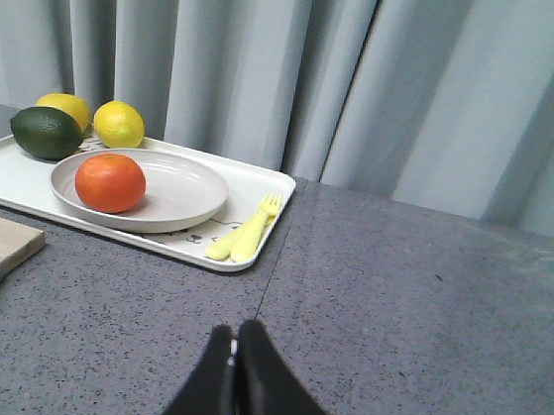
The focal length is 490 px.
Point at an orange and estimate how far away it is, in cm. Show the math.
Position in the image: (110, 182)
Edges: (74, 182), (145, 182)
Span in the image = 145 − 74 = 71 px
Physical span ≈ 7.1 cm
Depth = focal length × physical span ÷ span in the image = 490 × 7.1 ÷ 71 = 49.0 cm
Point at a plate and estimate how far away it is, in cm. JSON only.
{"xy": [187, 192], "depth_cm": 61.3}
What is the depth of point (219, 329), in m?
0.108
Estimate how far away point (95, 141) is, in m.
0.723
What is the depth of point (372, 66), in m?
0.637
